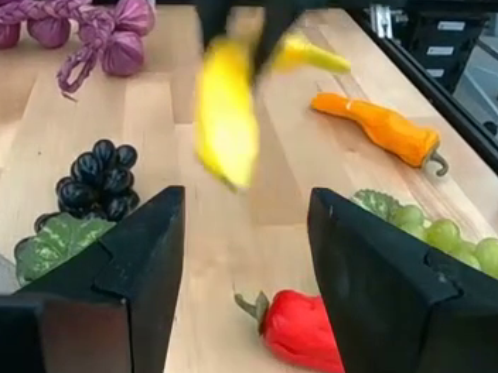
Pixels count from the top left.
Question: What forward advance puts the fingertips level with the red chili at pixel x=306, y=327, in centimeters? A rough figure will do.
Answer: 10 cm or so.

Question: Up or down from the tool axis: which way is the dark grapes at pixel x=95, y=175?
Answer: In the gripper's frame, the vertical direction toward the dark grapes at pixel x=95, y=175 is down.

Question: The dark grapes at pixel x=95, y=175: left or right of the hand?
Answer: That's left.

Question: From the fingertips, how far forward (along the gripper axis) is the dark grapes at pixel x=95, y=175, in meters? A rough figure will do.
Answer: About 0.18 m.

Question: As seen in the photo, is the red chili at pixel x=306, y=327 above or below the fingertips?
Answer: In the photo, the red chili at pixel x=306, y=327 is below the fingertips.

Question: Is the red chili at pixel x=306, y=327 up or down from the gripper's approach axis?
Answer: To aim directly at the red chili at pixel x=306, y=327, the end effector must shift, in its own frame, down.

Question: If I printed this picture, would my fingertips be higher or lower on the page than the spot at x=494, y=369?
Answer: In the picture, the fingertips appear higher than the spot at x=494, y=369.

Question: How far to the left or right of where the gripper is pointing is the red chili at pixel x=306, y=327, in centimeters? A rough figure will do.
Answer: For the red chili at pixel x=306, y=327: 4 cm to the right.

